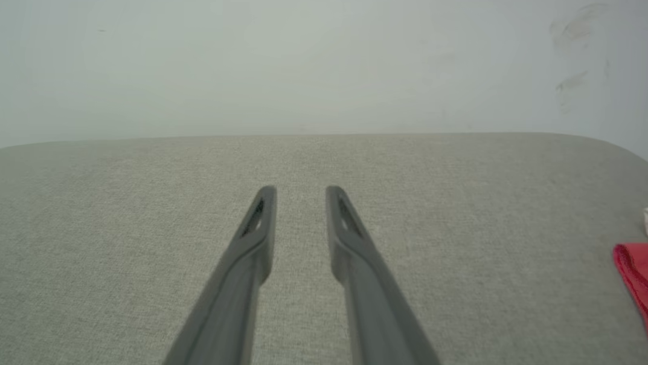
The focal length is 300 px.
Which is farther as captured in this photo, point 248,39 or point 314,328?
point 248,39

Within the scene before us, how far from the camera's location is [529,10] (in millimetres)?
475

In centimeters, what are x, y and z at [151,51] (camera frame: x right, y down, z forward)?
(-33.8, -25.8, 54.2)

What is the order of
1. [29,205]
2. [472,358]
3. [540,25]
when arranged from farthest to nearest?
[540,25], [29,205], [472,358]

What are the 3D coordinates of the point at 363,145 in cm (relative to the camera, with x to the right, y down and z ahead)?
(5.3, -5.0, 40.2)

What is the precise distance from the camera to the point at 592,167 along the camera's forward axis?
1.119 ft

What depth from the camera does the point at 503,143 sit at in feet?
1.290

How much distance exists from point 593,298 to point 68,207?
0.473 meters

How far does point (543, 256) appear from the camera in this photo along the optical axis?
0.234 metres

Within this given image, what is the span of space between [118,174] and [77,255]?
0.147 m

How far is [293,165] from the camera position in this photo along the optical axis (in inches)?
13.93

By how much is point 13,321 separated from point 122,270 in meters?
0.080

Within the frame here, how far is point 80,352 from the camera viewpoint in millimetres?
174

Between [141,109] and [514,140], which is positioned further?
[141,109]

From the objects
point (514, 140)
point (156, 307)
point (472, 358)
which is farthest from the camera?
point (514, 140)

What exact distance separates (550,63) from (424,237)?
46.9 centimetres

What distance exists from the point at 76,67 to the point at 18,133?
1.032 feet

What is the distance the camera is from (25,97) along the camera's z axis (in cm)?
62.0

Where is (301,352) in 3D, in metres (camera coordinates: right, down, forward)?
(-0.014, 0.102, 0.176)

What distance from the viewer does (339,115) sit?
591mm

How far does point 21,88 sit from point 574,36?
1121 mm

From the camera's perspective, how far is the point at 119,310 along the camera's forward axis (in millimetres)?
197
